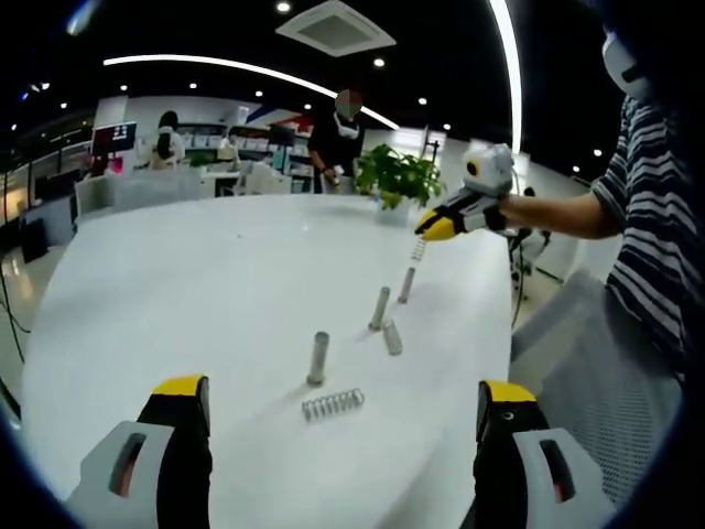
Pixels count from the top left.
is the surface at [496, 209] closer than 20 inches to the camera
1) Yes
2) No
1
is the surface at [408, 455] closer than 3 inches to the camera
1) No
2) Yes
1
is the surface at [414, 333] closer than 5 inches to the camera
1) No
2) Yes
1
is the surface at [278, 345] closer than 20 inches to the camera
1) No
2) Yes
2
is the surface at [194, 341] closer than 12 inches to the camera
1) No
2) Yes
2
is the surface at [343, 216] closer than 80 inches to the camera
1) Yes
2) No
1
